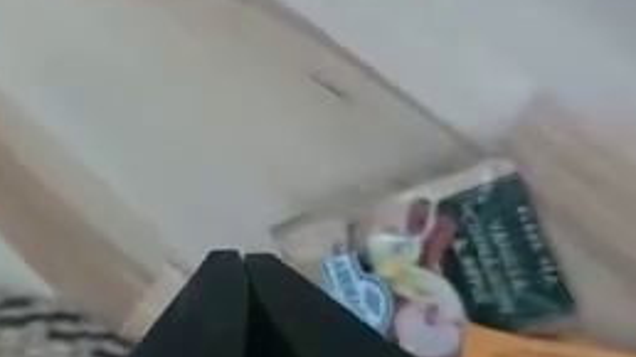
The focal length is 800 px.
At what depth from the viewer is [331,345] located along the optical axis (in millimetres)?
79

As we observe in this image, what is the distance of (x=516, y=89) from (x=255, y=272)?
170mm

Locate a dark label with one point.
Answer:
[457, 257]

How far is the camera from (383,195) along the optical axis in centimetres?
25.9

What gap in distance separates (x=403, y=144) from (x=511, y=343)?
0.216 ft

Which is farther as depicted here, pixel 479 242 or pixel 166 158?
pixel 166 158

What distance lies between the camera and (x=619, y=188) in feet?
0.811

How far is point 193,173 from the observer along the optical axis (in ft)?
0.891

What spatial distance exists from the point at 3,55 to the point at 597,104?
20.2 cm

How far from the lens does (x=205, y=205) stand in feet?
0.888

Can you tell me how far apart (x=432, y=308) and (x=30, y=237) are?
0.470 ft

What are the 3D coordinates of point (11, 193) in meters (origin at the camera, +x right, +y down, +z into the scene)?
(-0.115, 0.006, 0.285)

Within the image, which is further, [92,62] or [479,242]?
[92,62]

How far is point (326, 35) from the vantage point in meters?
0.263

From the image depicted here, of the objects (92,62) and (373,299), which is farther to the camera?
(92,62)

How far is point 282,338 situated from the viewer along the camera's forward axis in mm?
82

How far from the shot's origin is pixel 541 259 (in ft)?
0.818

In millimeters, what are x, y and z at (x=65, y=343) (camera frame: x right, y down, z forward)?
(-90, 59, 277)
